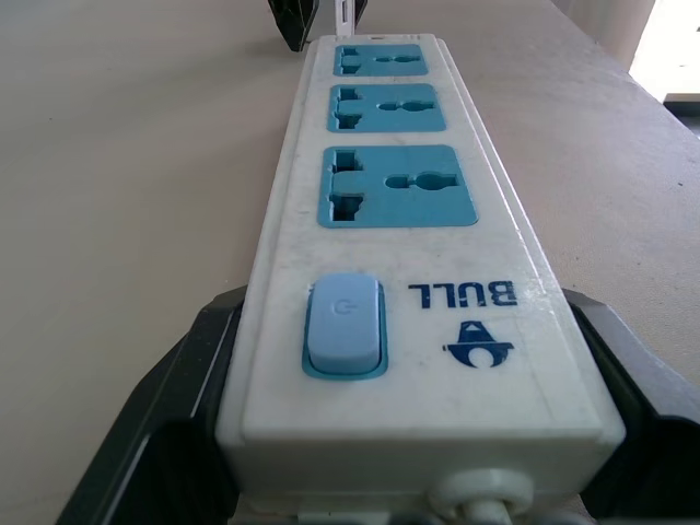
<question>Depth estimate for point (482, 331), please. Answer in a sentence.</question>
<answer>The camera is separated from point (482, 331) by 2.6 inches.</answer>
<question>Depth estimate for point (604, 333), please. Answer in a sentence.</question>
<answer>The camera is separated from point (604, 333) by 2.7 inches.</answer>
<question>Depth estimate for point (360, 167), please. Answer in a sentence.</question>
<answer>The camera is separated from point (360, 167) by 4.2 inches.</answer>
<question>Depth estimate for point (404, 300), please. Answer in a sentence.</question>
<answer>The camera is separated from point (404, 300) by 2.8 inches.</answer>
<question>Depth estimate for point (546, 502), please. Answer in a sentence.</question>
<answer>The camera is separated from point (546, 502) by 2.6 inches.</answer>
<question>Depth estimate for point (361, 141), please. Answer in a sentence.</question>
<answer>The camera is separated from point (361, 141) by 4.5 inches.</answer>
